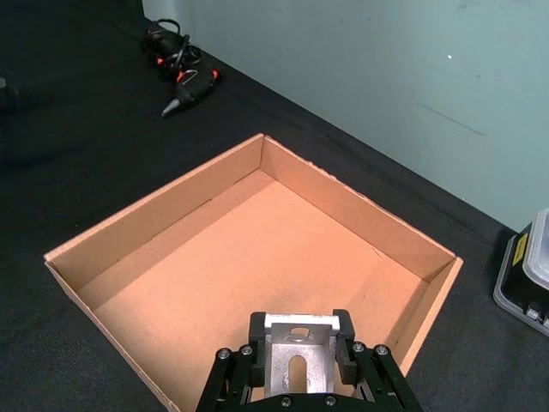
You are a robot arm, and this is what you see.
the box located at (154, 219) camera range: 25.6 cm
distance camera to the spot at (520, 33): 46.7 cm
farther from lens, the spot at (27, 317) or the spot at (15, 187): the spot at (15, 187)
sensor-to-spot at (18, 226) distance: 25.6 cm
